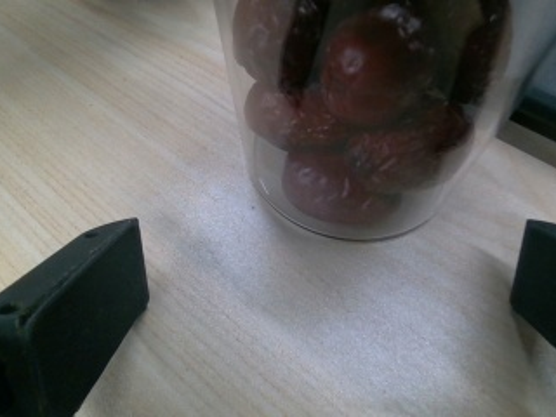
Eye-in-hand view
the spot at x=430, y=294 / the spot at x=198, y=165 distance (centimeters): 8
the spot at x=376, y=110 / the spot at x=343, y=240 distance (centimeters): 5
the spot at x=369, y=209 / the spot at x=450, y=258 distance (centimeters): 3
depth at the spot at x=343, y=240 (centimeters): 10
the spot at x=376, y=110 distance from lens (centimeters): 6
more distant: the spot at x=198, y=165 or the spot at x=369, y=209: spot at x=198, y=165
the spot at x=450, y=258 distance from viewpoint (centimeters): 10
